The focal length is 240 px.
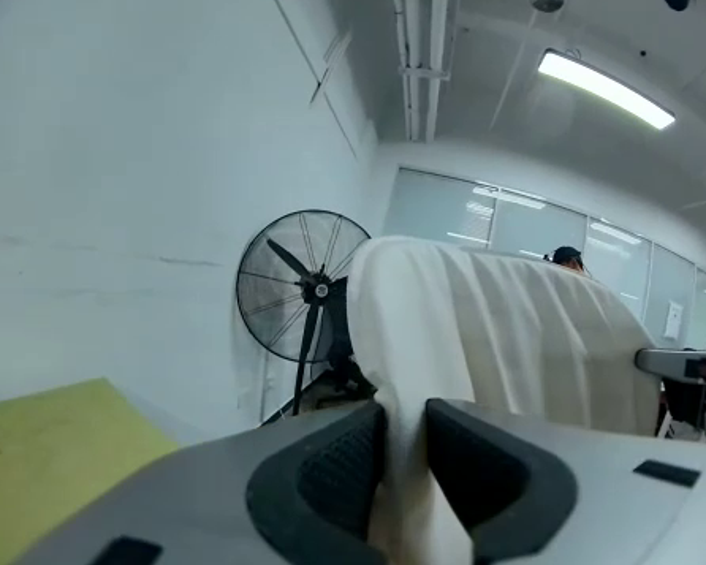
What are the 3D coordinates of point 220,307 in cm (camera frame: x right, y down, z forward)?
(-58.0, 10.9, 101.6)

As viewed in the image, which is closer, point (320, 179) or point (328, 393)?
point (320, 179)

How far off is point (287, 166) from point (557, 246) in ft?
8.608

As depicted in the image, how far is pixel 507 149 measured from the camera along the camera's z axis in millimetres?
2083

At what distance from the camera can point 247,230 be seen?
3.533ft

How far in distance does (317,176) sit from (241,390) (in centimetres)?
135.7

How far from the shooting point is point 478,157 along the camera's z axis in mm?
2181

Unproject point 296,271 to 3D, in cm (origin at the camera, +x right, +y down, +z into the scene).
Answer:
(-27.7, -5.4, 118.7)

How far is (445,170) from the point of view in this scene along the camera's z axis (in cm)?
228.5

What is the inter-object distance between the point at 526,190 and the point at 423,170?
1162 millimetres

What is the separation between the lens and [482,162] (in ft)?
7.124

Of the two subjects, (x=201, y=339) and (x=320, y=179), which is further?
(x=320, y=179)

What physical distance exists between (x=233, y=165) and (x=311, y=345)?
3.186 feet

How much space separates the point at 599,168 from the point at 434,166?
6.837 ft

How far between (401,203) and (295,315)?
1.742 metres

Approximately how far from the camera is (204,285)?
0.909 meters

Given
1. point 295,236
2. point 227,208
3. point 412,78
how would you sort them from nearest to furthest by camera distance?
point 227,208
point 295,236
point 412,78

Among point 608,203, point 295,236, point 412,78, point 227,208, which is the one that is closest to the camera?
point 227,208

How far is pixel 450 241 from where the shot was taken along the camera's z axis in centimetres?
228.4

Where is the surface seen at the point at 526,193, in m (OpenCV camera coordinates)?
(1.816, -0.973, 2.027)

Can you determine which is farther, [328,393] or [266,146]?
[328,393]

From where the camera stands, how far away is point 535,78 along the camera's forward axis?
1.535 meters

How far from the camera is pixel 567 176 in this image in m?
1.873
